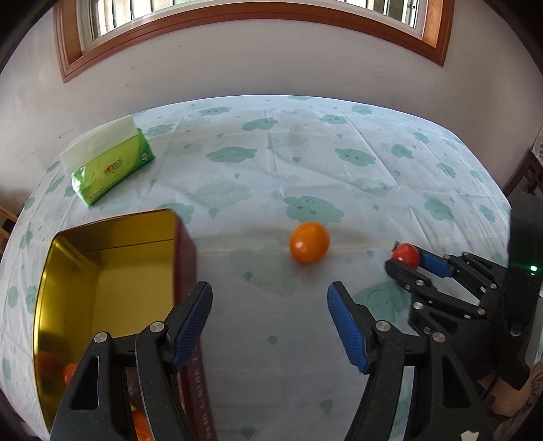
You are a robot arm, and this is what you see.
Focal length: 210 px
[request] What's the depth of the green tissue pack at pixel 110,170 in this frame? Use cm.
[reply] 22.5 centimeters
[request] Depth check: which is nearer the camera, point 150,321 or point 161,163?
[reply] point 150,321
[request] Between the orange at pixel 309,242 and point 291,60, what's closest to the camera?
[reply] the orange at pixel 309,242
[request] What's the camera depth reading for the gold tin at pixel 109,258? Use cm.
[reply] 18.2 centimeters
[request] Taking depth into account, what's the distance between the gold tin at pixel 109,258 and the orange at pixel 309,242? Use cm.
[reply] 21.4 centimeters
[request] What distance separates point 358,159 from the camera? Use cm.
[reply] 28.7 centimeters
